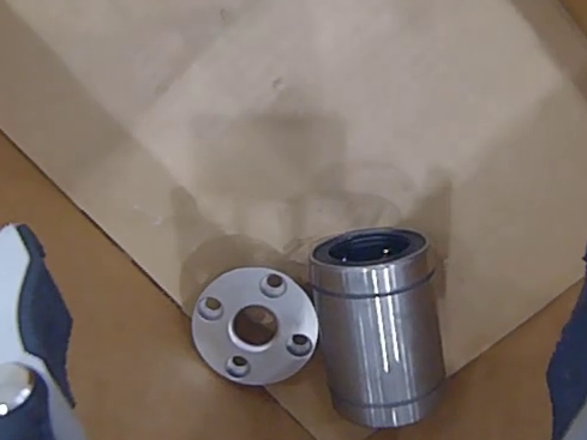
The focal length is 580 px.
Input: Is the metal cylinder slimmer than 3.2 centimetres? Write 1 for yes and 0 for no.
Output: 0
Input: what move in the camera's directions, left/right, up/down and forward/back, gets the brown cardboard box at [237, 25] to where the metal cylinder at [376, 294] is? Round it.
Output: Right 6 centimetres, down 11 centimetres and back 3 centimetres
